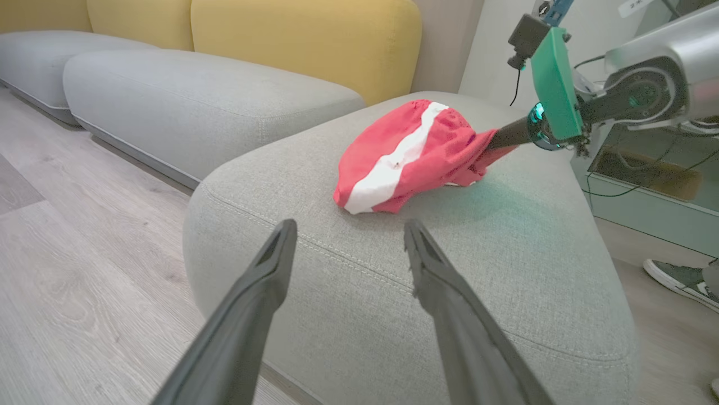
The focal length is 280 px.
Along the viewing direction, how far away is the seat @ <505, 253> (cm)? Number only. 28.4
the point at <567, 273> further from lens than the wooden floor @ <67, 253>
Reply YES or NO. NO
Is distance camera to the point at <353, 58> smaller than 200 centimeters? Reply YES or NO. YES
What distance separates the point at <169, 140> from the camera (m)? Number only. 0.794
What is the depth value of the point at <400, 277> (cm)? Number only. 26.1
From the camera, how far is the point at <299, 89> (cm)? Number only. 83.8
